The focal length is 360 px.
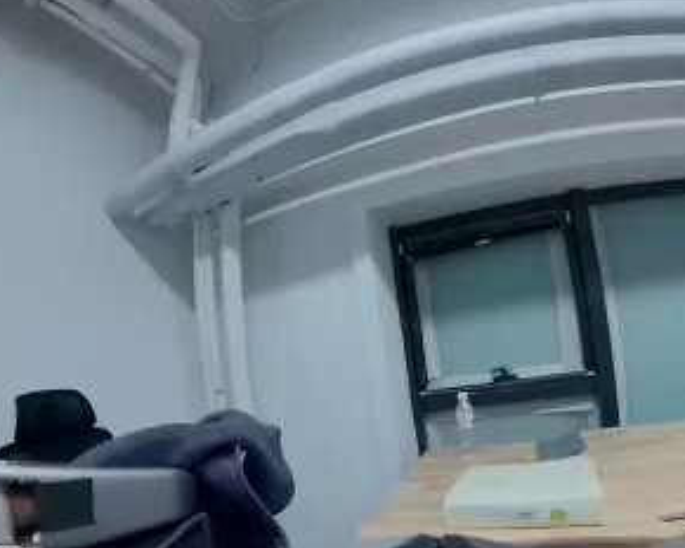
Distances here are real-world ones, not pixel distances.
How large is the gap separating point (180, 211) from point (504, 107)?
5.156ft

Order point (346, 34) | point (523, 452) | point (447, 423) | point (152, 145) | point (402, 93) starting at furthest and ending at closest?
1. point (152, 145)
2. point (346, 34)
3. point (447, 423)
4. point (402, 93)
5. point (523, 452)

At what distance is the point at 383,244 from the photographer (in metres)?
1.79

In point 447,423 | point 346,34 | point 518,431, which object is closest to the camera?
point 518,431

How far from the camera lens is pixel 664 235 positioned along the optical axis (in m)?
1.30

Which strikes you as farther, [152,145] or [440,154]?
[152,145]

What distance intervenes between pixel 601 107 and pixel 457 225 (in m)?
0.85

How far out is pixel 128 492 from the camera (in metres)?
0.13

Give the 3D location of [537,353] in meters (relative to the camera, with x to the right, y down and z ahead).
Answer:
(0.918, 0.353, 1.501)

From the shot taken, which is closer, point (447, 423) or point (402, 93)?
point (402, 93)

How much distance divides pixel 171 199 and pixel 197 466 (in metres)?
1.88

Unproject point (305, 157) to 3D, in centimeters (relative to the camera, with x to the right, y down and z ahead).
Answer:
(-16.1, -49.1, 156.5)

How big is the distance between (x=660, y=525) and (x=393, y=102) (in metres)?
1.47

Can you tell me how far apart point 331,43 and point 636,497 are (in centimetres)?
225.9

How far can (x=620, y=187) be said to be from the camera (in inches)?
55.71

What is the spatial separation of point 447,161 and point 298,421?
54.32 inches

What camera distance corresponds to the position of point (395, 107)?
131.1 centimetres

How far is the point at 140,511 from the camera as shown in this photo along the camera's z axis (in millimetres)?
132

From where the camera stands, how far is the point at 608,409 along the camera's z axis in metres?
1.20

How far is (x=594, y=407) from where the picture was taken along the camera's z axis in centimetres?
129.1

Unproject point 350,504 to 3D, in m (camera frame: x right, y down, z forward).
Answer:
(-0.006, 1.048, 1.448)

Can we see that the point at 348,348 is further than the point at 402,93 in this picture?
Yes

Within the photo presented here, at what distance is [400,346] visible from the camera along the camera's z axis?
1.69 meters
